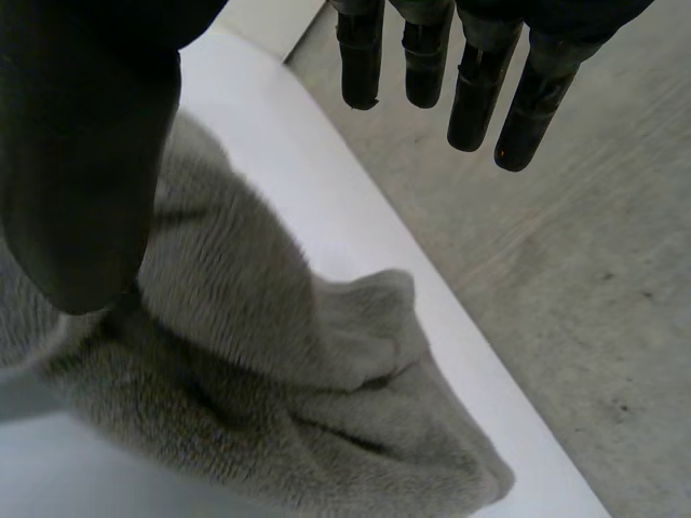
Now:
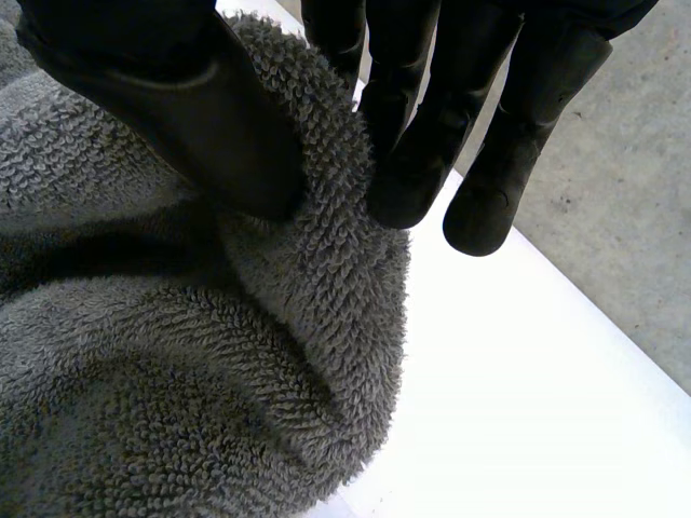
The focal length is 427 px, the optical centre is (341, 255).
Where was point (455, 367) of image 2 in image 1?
out of view
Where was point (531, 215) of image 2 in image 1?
[570, 413]
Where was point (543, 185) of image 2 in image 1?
[590, 375]
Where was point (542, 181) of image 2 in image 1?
[589, 370]
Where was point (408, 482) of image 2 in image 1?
out of view
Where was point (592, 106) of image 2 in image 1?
[668, 289]
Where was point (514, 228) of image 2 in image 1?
[543, 424]
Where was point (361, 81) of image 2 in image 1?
[386, 202]
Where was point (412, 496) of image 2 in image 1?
out of view
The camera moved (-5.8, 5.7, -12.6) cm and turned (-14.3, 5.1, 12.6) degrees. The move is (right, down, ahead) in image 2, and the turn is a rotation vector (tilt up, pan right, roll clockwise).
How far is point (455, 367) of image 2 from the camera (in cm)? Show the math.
In image 1: out of view, so can't triangulate
Depth by eye ≈ 40.1 cm
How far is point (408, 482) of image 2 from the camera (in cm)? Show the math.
In image 1: out of view, so can't triangulate
Depth by eye ≈ 31.2 cm
